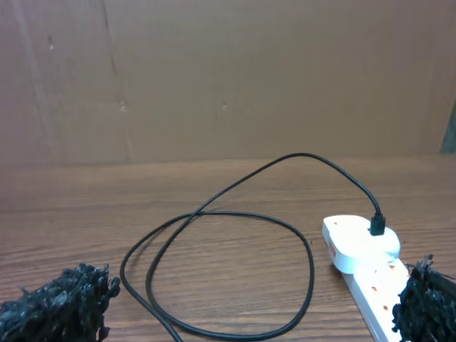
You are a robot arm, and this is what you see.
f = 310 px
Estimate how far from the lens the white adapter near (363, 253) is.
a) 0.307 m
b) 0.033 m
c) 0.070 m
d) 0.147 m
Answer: a)
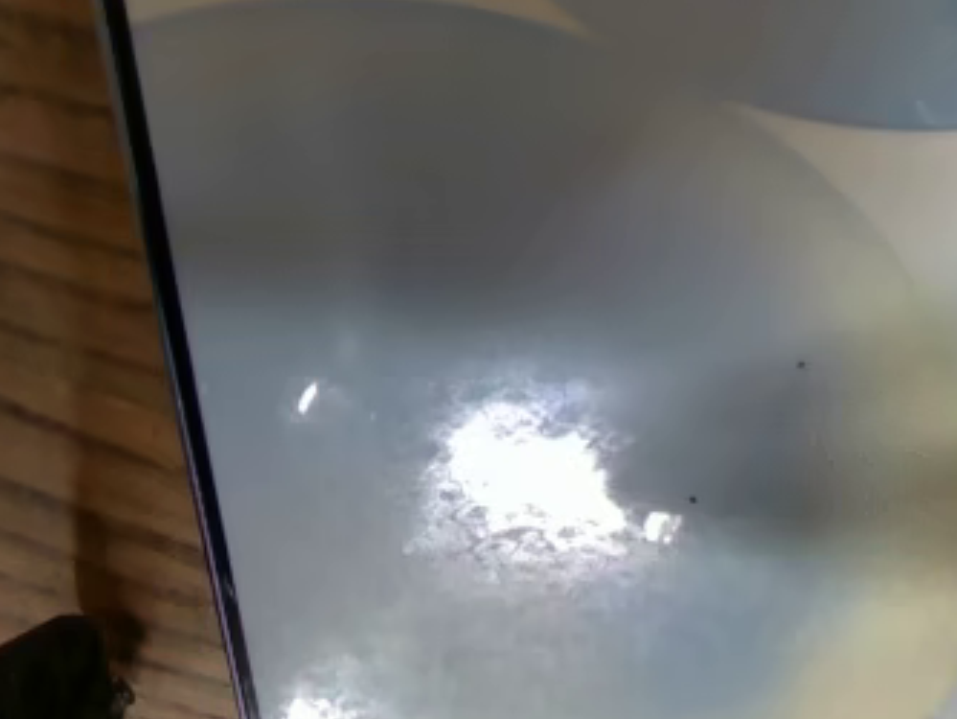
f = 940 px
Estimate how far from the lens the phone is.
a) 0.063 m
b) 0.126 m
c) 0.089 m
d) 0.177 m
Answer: a)
